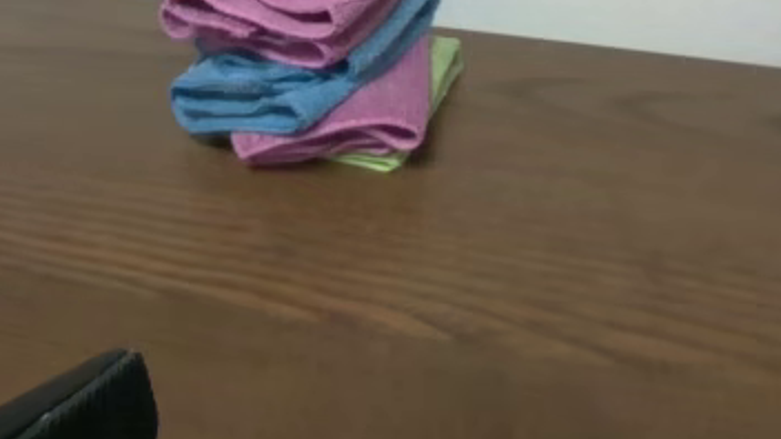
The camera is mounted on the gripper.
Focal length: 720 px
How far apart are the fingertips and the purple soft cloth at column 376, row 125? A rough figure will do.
Around 32 cm
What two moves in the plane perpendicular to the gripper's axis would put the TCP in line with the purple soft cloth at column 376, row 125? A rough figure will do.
Left 6 cm, down 10 cm
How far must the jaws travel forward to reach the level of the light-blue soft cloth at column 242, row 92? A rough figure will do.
Around 30 cm
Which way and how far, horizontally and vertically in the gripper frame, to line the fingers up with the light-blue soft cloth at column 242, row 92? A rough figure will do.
Left 13 cm, down 8 cm
